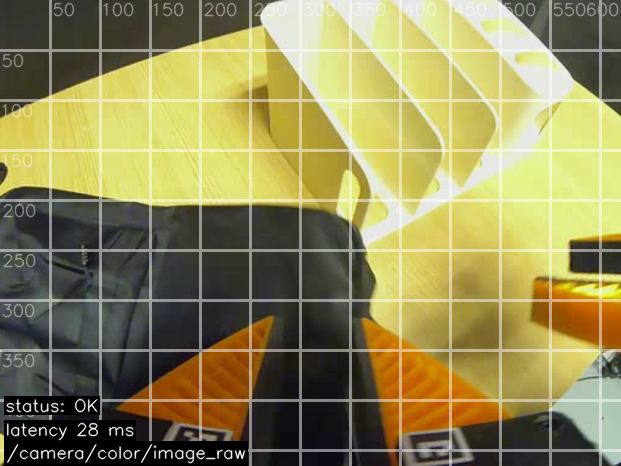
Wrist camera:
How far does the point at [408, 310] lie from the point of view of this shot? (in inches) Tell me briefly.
About 16.3 inches from the camera.
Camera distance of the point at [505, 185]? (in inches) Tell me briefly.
Somewhere near 19.7 inches.
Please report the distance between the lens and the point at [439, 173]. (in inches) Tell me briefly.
It's 19.5 inches away.
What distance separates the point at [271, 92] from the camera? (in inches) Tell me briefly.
The depth is 17.0 inches.
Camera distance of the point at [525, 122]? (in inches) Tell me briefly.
Roughly 17.6 inches from the viewpoint.
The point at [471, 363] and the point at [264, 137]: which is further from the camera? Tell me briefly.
The point at [264, 137] is farther.
